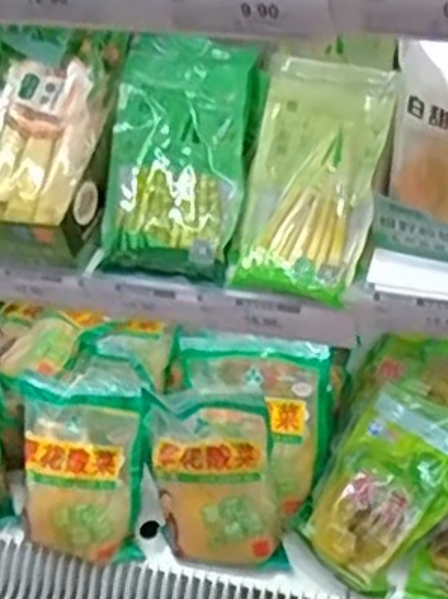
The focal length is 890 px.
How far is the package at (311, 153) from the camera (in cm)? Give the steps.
Edge pixels: (341, 36), (289, 293)
Physical size ≈ 24.6 cm
Apparent size = √((341 − 289)² + (293 − 36)²) = 262 px
Distance from the camera = focal length × physical size ÷ apparent size = 890 × 24.6 ÷ 262 = 83.6 cm
